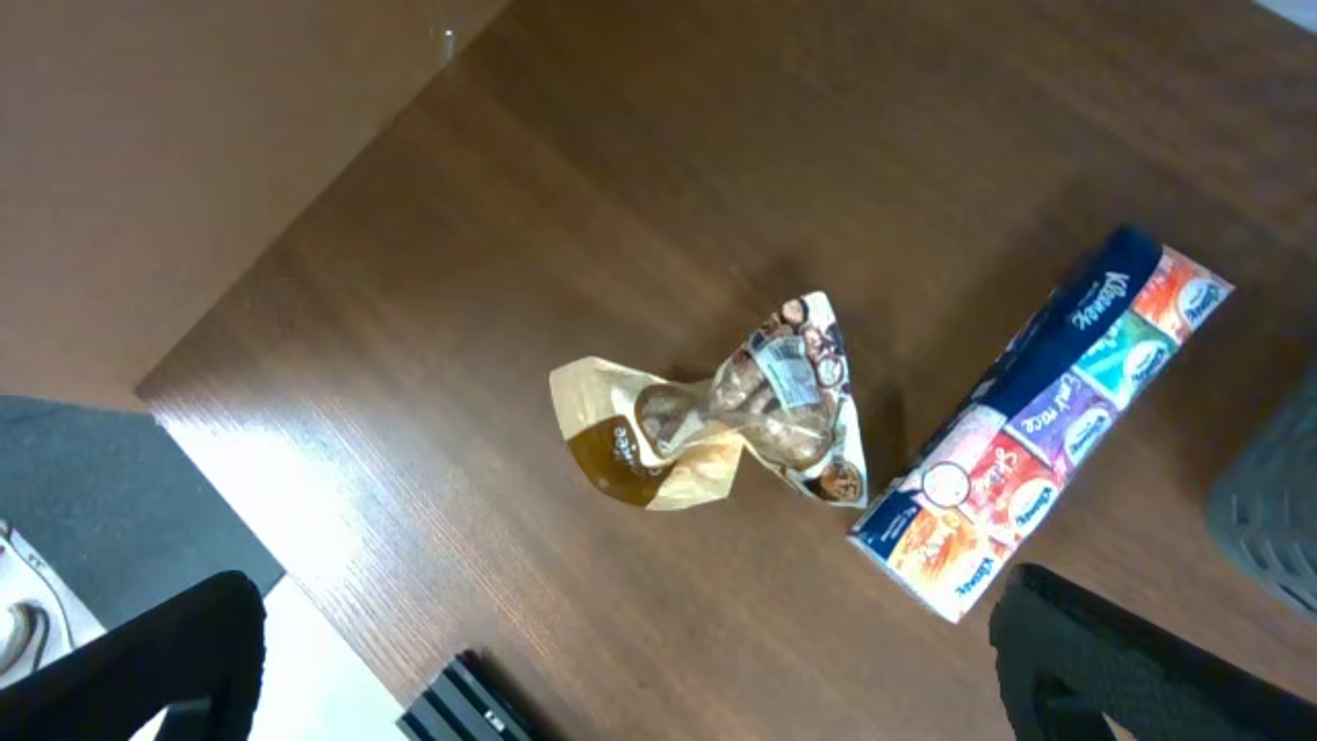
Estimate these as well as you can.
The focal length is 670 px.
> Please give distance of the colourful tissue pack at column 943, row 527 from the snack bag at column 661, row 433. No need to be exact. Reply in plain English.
Approximately 18 cm.
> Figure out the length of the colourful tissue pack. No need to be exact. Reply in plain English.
26 cm or so.
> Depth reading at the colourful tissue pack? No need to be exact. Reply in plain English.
The colourful tissue pack sits about 39 cm away.
